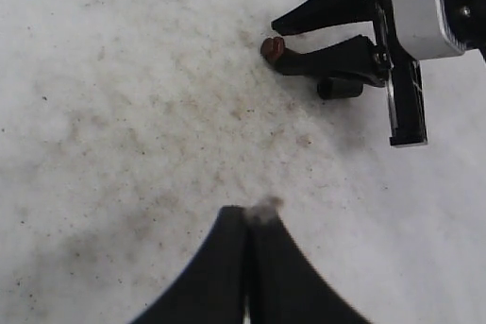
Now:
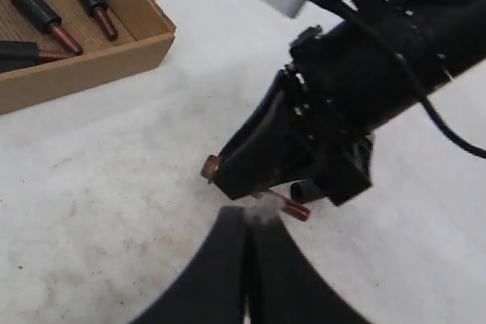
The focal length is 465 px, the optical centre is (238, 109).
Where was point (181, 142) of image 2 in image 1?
[216, 12]
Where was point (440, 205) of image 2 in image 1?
[457, 128]
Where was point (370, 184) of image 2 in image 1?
moved
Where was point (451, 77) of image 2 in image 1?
moved
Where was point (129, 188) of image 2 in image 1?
[159, 46]
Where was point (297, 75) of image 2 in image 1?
moved
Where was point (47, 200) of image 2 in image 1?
[76, 39]
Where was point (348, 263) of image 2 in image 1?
[362, 163]
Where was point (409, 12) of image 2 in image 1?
moved
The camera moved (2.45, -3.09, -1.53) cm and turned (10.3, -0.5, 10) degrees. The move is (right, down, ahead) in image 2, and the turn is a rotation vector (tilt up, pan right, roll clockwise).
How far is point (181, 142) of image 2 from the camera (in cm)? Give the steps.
Same point in image 1: (216, 12)
Lens distortion: small
With the camera's turn undone = (216, 12) rotated by (-10.3, 0.5, -10) degrees = (211, 101)
Disparity in y = 101 - 142 = -41 px
Pixels from centre = 101 - 109 = -8 px
Depth = (focal length * move down - pixels from centre * move ahead) / disparity = (465 * (-3.09) - (-8) * (-1.53)) / (-41) = (-1436.85 - 12.24) / (-41) = -1449.09 / (-41) = 35.3 cm
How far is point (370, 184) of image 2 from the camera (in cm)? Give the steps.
Same point in image 1: it moved, so can't triangulate
Depth by eye ~ 25.2 cm
